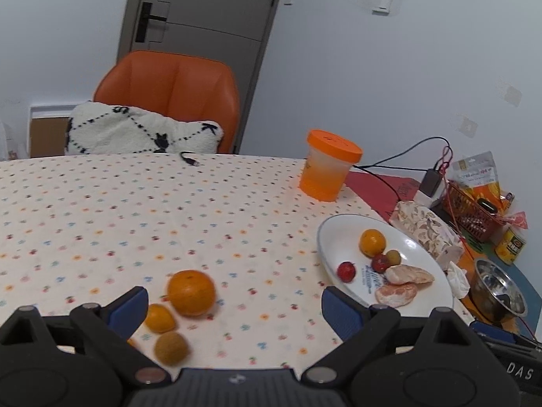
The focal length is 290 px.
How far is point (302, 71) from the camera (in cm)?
135.5
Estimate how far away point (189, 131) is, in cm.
82.5
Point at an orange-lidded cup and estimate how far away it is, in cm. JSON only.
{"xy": [331, 157], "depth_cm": 45.8}
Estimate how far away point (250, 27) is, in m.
1.498
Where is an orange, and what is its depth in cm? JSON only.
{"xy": [190, 288], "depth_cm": 23.3}
